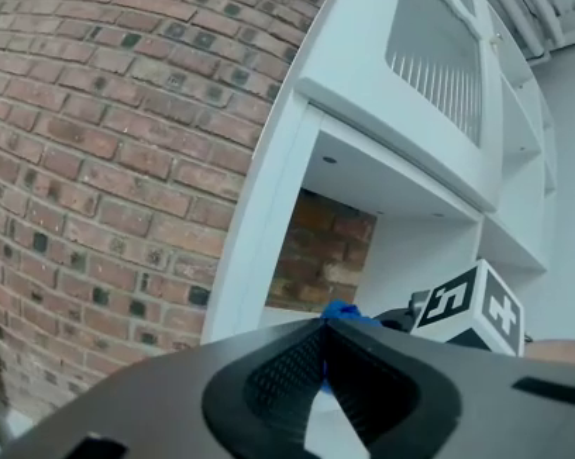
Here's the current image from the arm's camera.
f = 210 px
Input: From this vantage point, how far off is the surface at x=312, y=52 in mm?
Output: 127 mm.
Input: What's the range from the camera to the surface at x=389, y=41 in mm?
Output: 149 mm.
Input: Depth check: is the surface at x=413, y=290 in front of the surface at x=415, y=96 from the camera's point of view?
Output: No.
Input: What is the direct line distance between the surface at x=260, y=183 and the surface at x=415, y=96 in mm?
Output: 163 mm.
